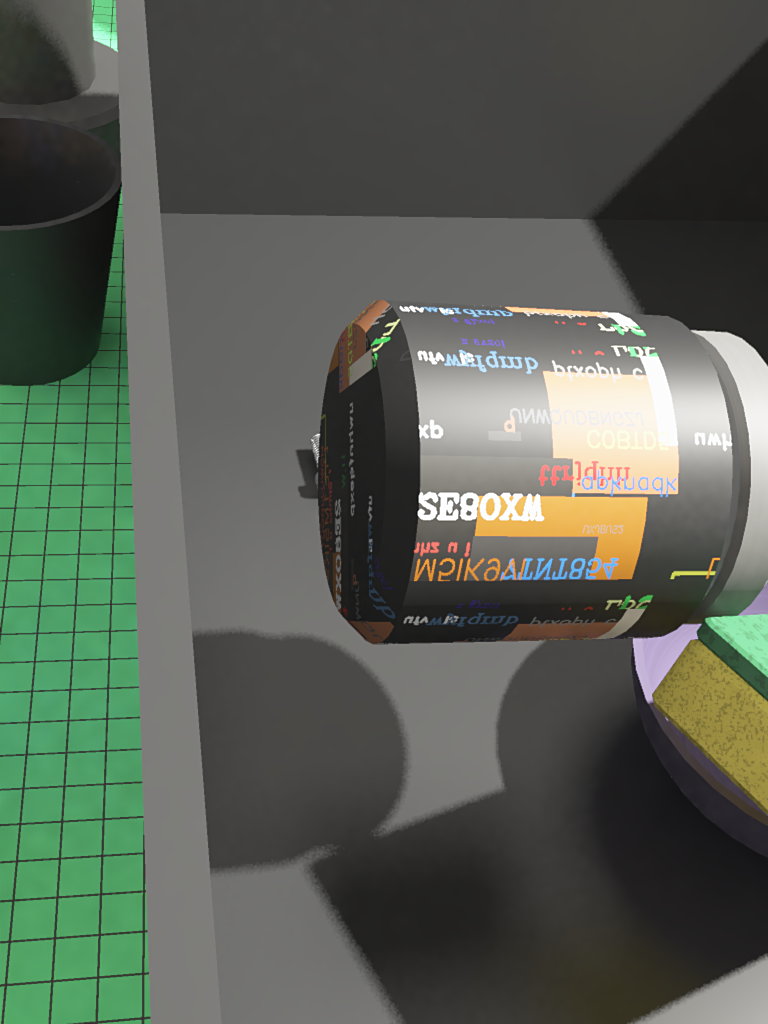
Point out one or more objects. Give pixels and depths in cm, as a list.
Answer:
- jar (540, 474): 25.5 cm

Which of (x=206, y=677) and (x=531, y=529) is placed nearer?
(x=531, y=529)

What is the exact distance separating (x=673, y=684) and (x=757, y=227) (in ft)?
1.465

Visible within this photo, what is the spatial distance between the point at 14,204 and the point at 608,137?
30.4 cm

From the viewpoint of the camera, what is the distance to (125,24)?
0.249 metres

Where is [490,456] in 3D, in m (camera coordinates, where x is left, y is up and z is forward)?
(-0.023, 0.012, 0.252)

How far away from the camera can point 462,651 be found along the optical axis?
1.370 feet

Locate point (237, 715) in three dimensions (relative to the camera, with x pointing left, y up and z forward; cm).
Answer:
(4.9, -6.8, 38.7)

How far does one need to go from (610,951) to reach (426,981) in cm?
5.7

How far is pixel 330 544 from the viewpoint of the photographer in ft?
1.003

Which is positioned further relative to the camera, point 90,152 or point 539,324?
point 90,152

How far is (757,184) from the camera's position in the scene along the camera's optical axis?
64.8 centimetres

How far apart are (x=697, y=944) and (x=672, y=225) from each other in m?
0.425

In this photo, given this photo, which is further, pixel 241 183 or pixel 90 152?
pixel 241 183

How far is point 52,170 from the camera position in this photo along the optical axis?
1.634 feet

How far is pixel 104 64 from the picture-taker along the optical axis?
0.637 m

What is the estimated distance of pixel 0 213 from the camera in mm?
507

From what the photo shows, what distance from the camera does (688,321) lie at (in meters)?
0.585
